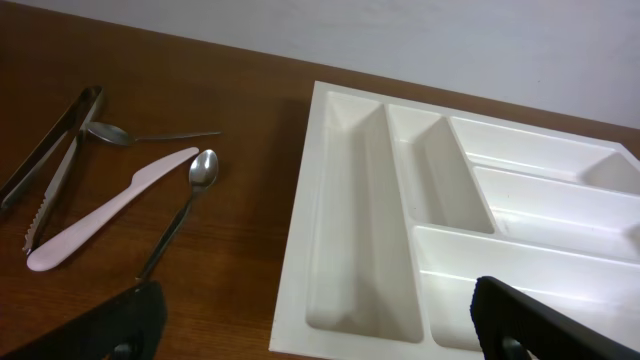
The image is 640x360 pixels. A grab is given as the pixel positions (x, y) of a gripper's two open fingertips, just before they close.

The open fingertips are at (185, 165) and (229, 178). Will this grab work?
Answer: Yes

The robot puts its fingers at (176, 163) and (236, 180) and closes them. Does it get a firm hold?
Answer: Yes

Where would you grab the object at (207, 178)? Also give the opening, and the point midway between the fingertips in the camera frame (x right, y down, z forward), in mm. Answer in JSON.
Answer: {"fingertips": [[184, 167], [225, 180]], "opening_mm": 44, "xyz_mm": [-114, -7, 317]}

